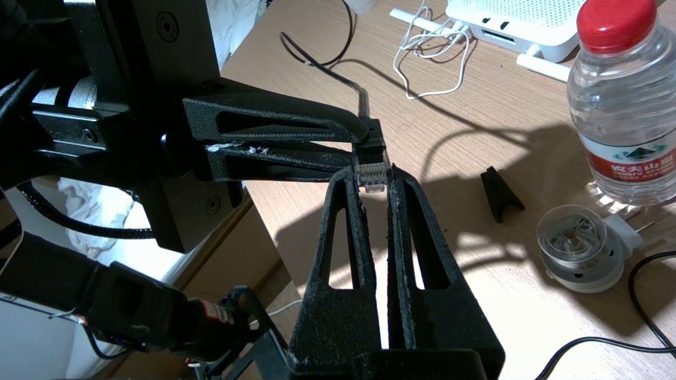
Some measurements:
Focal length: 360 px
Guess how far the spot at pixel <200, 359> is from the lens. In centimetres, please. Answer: That's 53.5 cm.
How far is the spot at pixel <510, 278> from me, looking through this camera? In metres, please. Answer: Roughly 0.343 m.
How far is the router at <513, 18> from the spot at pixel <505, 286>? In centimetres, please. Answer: Straight line: 31.3 cm.
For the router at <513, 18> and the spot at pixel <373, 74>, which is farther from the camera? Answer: That's the spot at pixel <373, 74>.
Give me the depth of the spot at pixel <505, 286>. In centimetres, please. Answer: 34.3 cm, roughly.
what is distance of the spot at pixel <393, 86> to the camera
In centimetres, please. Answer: Around 56.4 cm.
